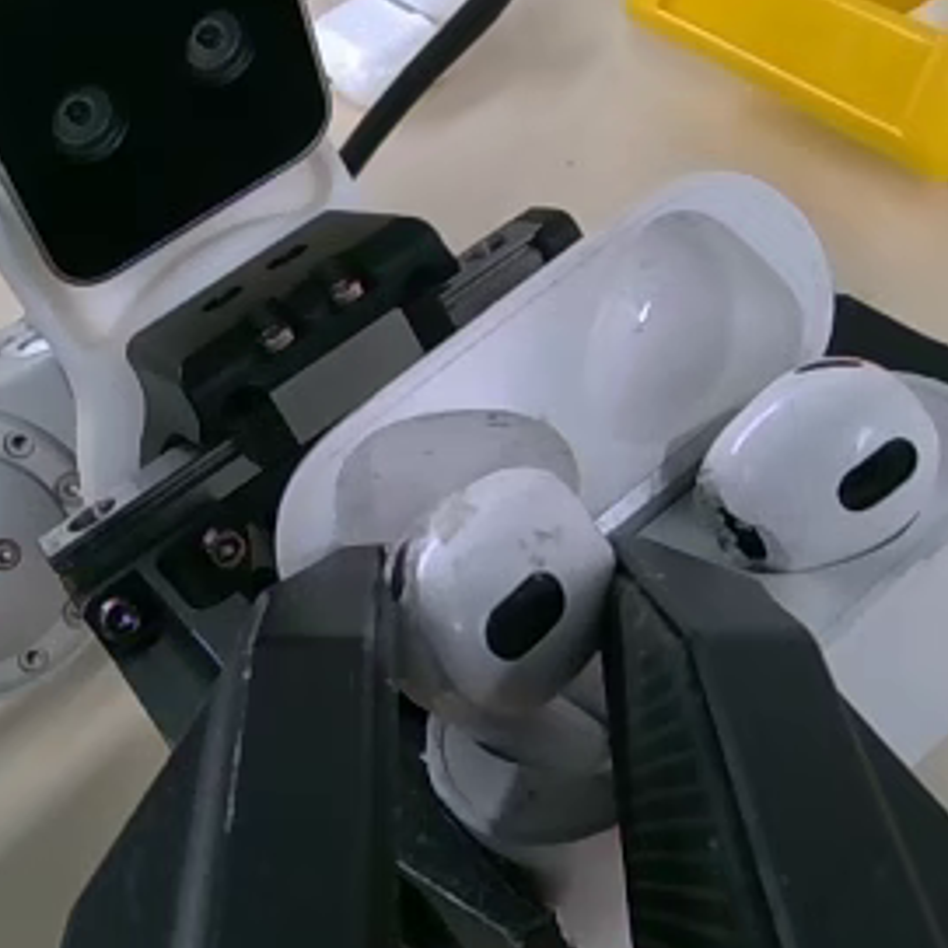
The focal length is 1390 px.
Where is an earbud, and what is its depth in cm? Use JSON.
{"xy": [820, 474], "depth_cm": 10.8}
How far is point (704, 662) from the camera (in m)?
0.077
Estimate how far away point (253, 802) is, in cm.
6.8
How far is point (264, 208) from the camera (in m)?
0.180
